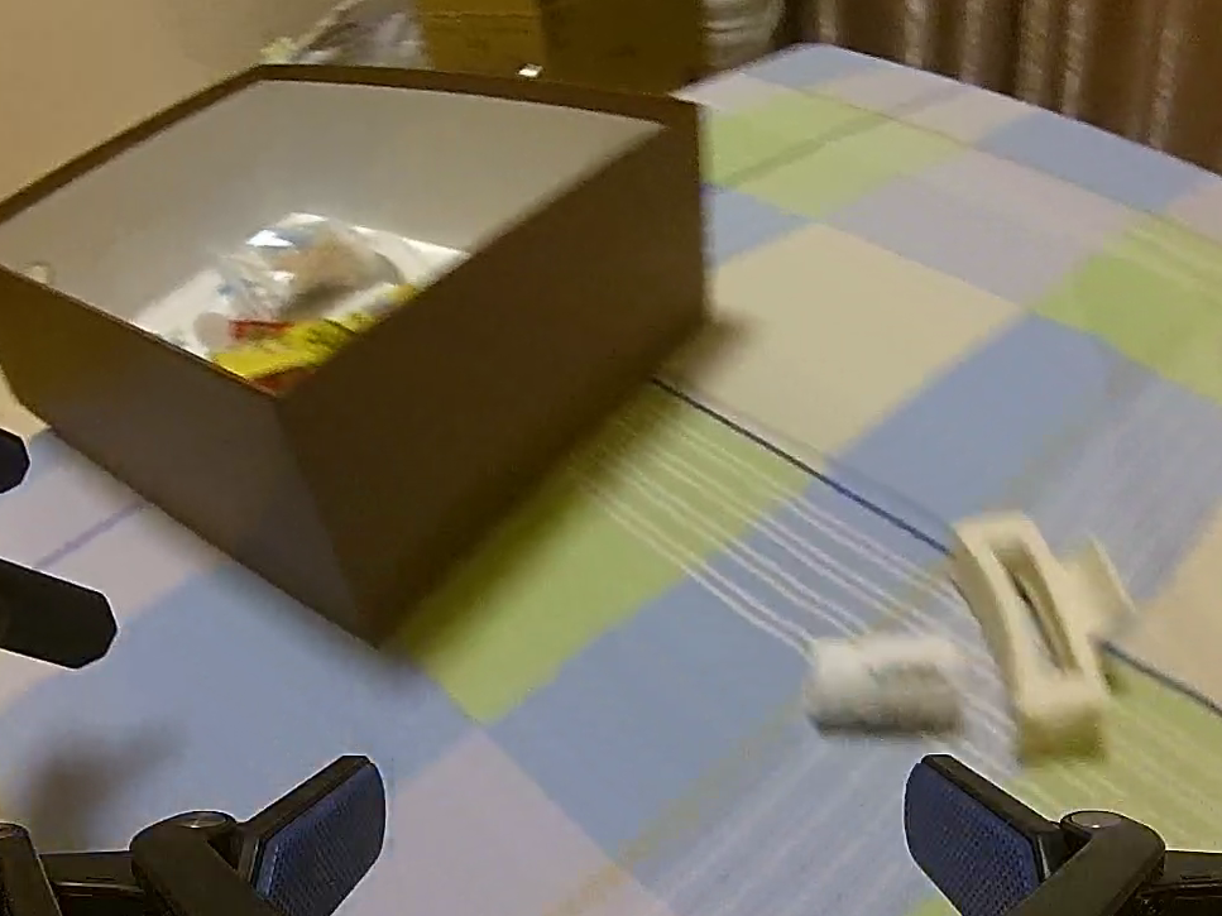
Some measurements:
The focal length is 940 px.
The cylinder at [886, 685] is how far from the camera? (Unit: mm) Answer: 285 millimetres
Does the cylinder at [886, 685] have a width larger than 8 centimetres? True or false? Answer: false
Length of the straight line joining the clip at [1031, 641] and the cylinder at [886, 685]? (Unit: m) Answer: 0.052 metres
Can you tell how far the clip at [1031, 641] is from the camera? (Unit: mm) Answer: 287 millimetres
